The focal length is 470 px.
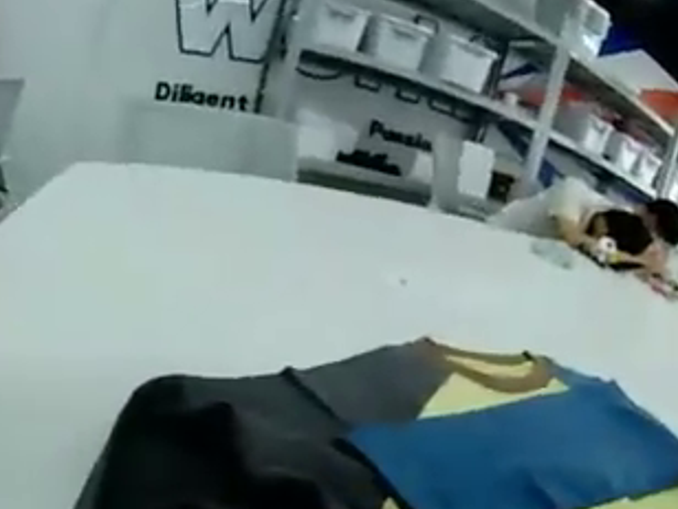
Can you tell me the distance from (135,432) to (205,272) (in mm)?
270

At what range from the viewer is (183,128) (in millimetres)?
1045

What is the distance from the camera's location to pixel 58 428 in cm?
19.3

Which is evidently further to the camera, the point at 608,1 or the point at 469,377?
the point at 608,1

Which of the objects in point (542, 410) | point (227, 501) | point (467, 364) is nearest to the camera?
point (227, 501)

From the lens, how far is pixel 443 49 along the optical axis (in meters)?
2.156

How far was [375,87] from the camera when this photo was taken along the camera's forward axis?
2.794 m

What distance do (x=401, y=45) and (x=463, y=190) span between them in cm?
88.1

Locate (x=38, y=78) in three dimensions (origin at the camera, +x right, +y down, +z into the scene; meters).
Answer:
(-1.492, -0.996, 1.927)

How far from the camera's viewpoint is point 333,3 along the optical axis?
78.70 inches

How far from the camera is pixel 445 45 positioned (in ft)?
7.026

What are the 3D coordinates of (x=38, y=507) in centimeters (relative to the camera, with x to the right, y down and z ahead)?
(-12.7, 9.9, 14.4)

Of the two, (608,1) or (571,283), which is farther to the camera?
(608,1)

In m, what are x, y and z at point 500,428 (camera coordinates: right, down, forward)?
(0.108, 0.110, 0.279)

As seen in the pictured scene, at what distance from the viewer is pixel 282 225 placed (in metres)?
0.662

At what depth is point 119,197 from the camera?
0.645 m

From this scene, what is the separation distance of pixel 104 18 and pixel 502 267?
2.327 metres

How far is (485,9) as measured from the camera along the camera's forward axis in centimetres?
230.7

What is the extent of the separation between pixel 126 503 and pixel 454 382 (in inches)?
10.12

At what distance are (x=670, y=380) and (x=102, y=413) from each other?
64.7 cm

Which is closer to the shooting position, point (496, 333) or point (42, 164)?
point (496, 333)

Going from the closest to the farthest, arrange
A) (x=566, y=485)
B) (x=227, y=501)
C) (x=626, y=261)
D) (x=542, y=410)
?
1. (x=227, y=501)
2. (x=566, y=485)
3. (x=542, y=410)
4. (x=626, y=261)

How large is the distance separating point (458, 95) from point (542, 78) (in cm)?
124.9
